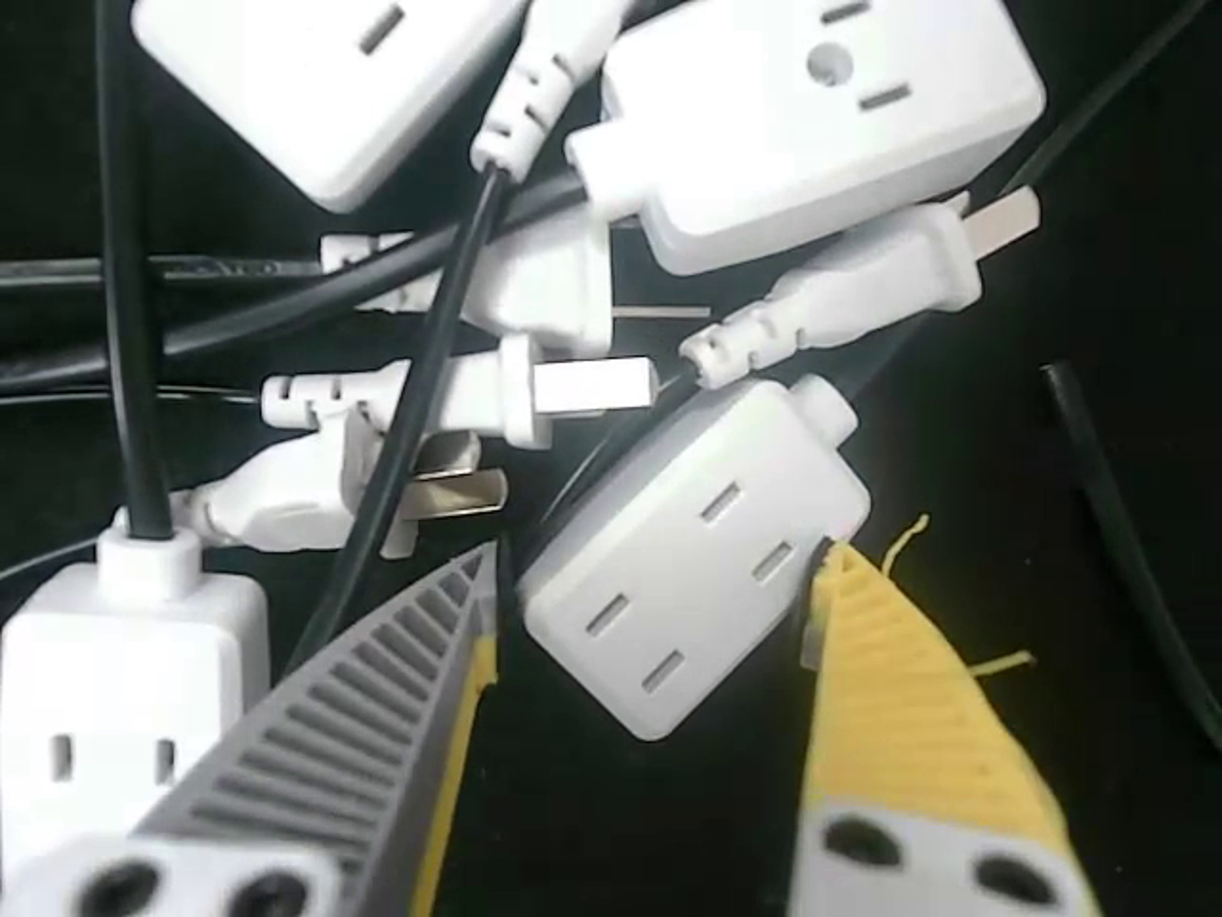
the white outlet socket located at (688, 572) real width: 0.031 meters
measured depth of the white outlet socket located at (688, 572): 0.114 meters
